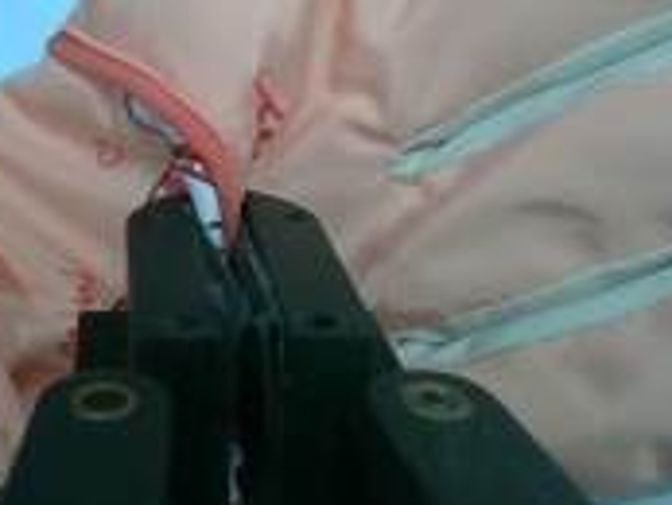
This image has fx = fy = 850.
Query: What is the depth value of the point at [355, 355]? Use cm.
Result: about 7.7 centimetres
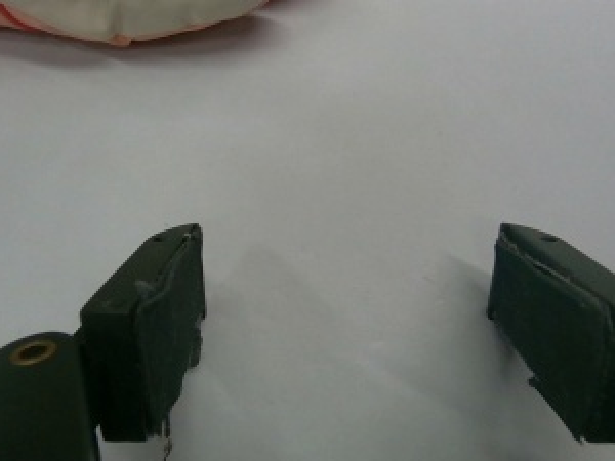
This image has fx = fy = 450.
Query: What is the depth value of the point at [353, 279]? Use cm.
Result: about 11.3 centimetres
